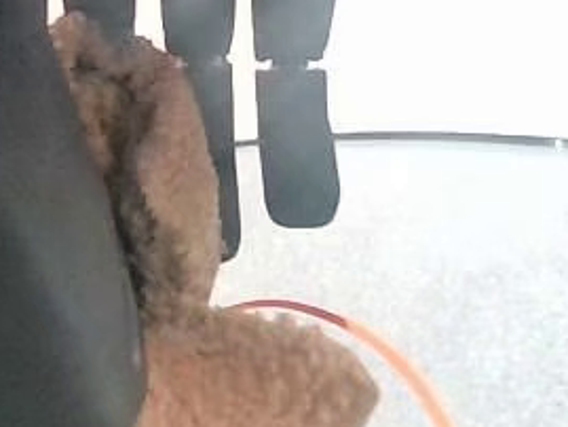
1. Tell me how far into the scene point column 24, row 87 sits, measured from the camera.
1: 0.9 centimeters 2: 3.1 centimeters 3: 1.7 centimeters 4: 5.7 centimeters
4
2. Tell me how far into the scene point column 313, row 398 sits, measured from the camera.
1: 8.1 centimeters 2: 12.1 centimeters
2
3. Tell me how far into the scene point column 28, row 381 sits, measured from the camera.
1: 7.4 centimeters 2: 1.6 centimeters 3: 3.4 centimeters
1
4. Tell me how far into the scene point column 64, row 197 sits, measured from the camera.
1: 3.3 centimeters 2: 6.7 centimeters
2
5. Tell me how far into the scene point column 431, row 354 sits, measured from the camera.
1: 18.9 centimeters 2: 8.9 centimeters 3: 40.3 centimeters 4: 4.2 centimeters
1
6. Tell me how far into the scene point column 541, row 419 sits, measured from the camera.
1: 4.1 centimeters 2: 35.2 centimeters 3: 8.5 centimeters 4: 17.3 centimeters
4
